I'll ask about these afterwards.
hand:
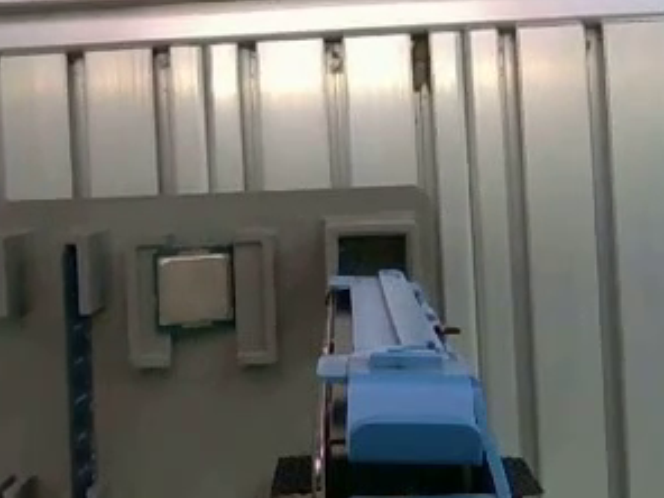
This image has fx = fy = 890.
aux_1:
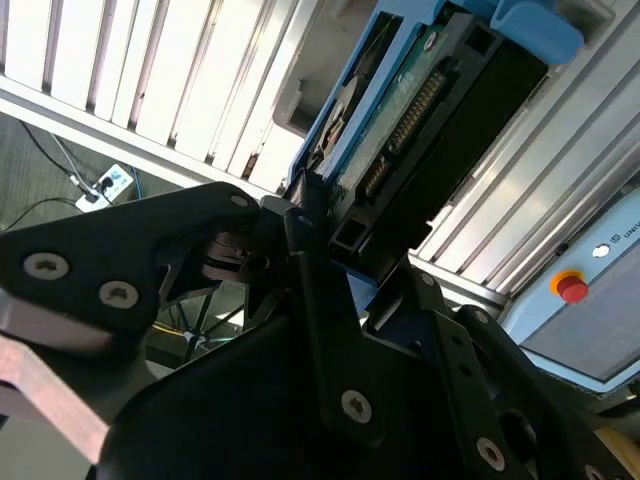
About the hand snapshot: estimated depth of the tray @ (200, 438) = 410 mm
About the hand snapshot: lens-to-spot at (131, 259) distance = 396 mm
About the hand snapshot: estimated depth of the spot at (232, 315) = 401 mm
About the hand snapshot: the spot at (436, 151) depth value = 409 mm
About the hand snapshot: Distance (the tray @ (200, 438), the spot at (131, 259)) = 87 mm
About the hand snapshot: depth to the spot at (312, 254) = 402 mm
